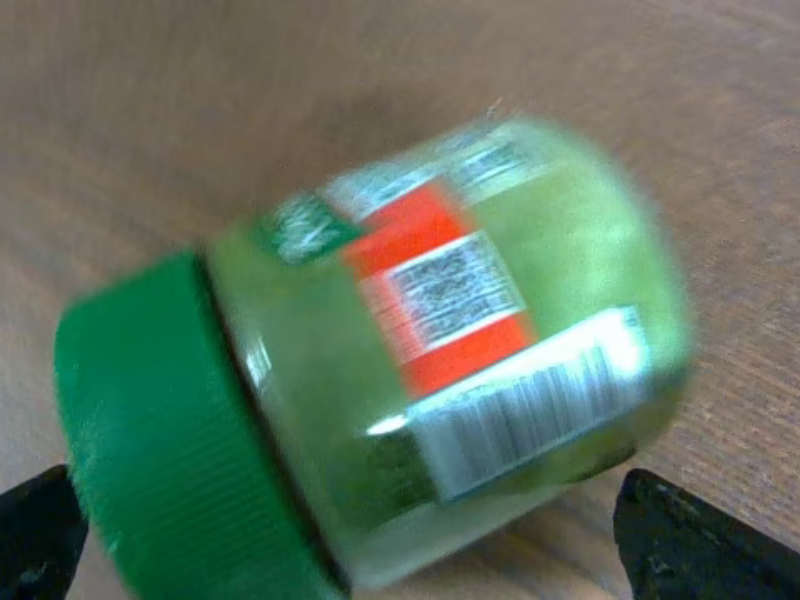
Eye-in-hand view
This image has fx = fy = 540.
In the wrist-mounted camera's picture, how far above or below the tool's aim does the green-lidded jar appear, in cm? You need 3.2 centimeters up.
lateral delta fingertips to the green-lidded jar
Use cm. Best guess: 0.3 centimeters to the right.
